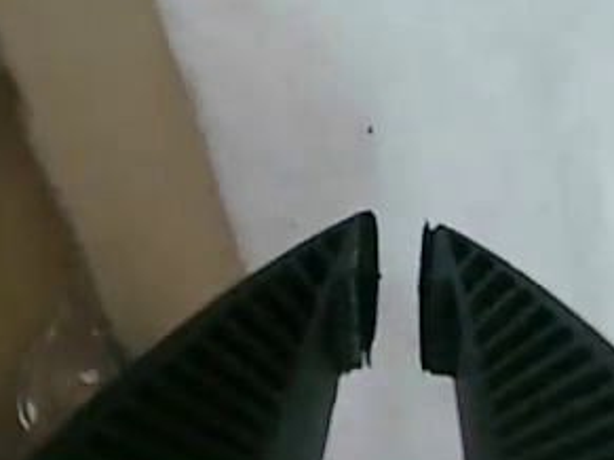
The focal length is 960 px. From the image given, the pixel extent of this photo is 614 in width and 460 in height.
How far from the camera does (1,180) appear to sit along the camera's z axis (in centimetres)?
15.8

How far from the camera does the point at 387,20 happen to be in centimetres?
14.2

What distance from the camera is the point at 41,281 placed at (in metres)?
0.16

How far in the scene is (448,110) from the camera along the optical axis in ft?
0.47

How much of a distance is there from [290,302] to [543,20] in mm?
58

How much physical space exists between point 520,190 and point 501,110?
1.3cm

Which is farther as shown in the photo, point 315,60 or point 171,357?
point 315,60

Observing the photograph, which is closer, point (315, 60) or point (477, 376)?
point (477, 376)

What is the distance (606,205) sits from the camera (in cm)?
14.5

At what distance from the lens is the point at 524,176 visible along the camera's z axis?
0.15 m

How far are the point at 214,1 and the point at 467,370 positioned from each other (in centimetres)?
7.2

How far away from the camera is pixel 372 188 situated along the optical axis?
0.495ft

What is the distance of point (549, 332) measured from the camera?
10.9 centimetres

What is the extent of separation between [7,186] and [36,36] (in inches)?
1.02

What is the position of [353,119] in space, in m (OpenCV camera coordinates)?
(0.007, -0.017, 0.148)

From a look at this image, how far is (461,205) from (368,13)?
3.3 cm

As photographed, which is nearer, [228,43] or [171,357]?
[171,357]

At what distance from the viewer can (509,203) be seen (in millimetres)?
148

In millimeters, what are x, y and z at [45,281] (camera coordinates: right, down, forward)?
(-42, 8, 162)

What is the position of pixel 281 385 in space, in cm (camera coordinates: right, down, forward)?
(-0.3, 1.6, 10.5)
